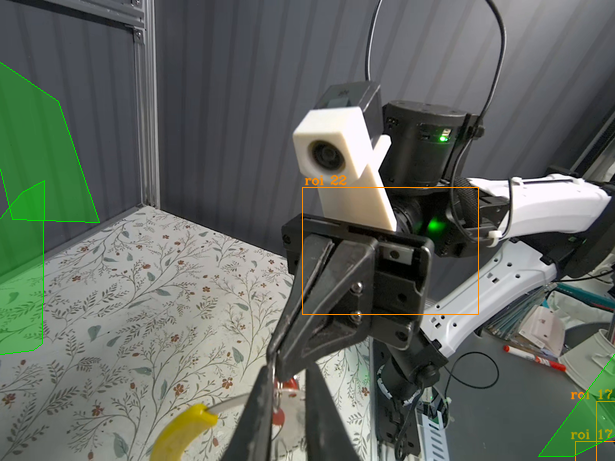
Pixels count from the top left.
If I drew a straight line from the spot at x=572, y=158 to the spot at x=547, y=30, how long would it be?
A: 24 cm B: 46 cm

A: 24 cm

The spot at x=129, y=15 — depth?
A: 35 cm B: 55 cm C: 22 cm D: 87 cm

B: 55 cm

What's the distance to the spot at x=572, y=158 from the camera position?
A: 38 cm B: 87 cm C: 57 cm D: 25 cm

C: 57 cm

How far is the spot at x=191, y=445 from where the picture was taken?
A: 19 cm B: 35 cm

B: 35 cm

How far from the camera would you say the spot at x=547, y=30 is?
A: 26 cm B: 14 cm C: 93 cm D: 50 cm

D: 50 cm

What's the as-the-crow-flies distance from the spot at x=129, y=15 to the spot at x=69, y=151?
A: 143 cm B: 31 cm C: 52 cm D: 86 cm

B: 31 cm

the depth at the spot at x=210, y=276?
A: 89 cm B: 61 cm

B: 61 cm

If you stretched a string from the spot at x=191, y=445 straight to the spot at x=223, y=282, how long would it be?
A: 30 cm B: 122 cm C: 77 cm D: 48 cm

A: 30 cm

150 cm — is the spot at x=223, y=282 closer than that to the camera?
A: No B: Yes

B: Yes

